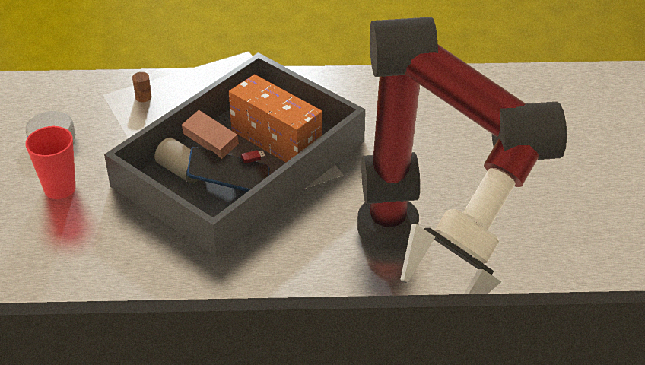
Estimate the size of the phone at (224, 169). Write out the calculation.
True span ≈ 13.0 cm
Endpoints: (188, 161), (262, 179)
Apparent span = √((262 − 188)² + (179 − 161)²) = 76 px
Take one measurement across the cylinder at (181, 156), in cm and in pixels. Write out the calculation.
True span ≈ 5.0 cm
Endpoints: (172, 172), (187, 147)
Apparent span = √((187 − 172)² + (172 − 147)²) = 29 px
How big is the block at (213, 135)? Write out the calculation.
True span ≈ 9.8 cm
Endpoints: (187, 119), (233, 148)
Apparent span = √((233 − 187)² + (148 − 119)²) = 54 px
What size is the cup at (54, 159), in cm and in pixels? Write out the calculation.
True span ≈ 12.4 cm
Endpoints: (44, 127), (67, 196)
Apparent span = √((67 − 44)² + (196 − 127)²) = 73 px
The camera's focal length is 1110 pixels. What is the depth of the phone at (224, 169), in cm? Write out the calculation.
Depth = focal length × true span ÷ apparent span = 1110 × 13.0 ÷ 76 = 189.9 cm
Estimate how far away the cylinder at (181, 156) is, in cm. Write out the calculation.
Depth = focal length × true span ÷ apparent span = 1110 × 5.0 ÷ 29 = 191.4 cm
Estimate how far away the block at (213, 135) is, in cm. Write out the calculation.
Depth = focal length × true span ÷ apparent span = 1110 × 9.8 ÷ 54 = 201.4 cm
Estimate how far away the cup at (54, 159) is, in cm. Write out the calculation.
Depth = focal length × true span ÷ apparent span = 1110 × 12.4 ÷ 73 = 188.5 cm
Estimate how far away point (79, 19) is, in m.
3.44
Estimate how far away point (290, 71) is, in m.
2.04
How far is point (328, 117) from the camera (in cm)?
202.1
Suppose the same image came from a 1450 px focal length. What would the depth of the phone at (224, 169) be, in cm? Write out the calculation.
Depth = focal length × true span ÷ apparent span = 1450 × 13.0 ÷ 76 = 248.0 cm
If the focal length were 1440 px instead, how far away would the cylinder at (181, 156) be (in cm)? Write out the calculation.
Depth = focal length × true span ÷ apparent span = 1440 × 5.0 ÷ 29 = 248.3 cm
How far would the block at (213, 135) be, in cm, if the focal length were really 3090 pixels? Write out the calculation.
Depth = focal length × true span ÷ apparent span = 3090 × 9.8 ÷ 54 = 560.8 cm
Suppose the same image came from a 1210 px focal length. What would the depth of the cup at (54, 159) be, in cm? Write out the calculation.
Depth = focal length × true span ÷ apparent span = 1210 × 12.4 ÷ 73 = 205.5 cm
